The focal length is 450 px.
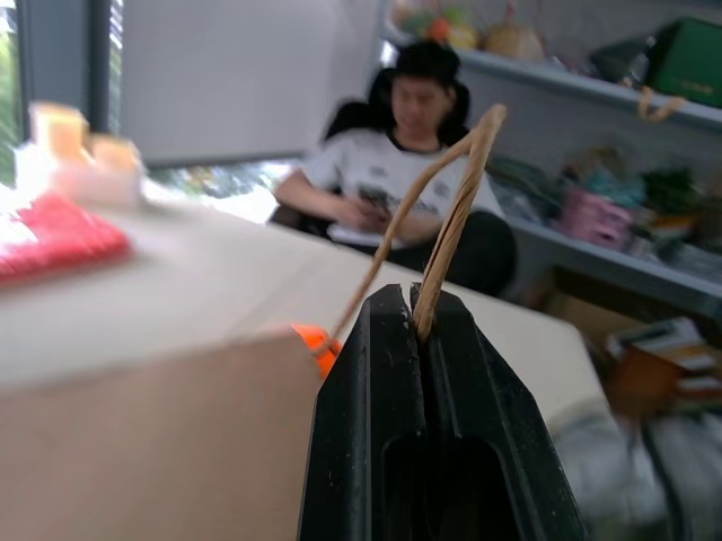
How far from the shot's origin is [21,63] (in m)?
0.851

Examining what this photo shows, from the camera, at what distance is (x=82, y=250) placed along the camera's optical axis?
0.467 metres

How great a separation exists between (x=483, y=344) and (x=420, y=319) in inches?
0.43

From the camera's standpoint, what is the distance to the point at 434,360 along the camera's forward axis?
67mm

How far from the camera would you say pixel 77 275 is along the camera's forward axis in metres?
0.459

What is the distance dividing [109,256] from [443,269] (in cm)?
52.2

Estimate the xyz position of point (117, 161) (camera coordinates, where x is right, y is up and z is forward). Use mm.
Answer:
(-347, 158, 632)

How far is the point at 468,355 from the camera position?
68 millimetres

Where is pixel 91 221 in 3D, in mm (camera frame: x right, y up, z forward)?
(-319, 60, 524)

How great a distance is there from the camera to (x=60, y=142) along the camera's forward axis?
598 mm

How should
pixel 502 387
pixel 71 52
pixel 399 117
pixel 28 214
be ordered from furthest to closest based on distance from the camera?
pixel 399 117
pixel 71 52
pixel 28 214
pixel 502 387

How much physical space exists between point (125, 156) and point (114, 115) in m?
0.365

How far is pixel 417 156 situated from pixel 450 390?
3.836ft

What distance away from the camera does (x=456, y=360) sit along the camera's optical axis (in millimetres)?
66

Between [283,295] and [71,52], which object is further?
[71,52]

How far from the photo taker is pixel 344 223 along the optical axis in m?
1.137

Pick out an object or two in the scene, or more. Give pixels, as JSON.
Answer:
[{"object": "person", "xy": [420, 168]}]
